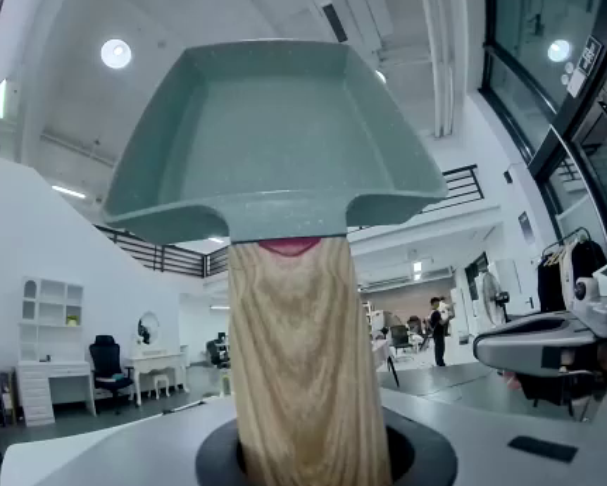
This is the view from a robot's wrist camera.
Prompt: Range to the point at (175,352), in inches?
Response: 134.8 inches

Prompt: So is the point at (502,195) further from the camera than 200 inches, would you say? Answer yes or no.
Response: No

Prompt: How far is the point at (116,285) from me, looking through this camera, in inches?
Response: 115.1 inches

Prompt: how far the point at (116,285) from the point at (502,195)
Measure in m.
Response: 6.709 metres

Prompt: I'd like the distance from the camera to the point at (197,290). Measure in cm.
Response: 590.3 centimetres

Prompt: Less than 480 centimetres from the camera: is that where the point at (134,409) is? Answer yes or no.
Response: Yes

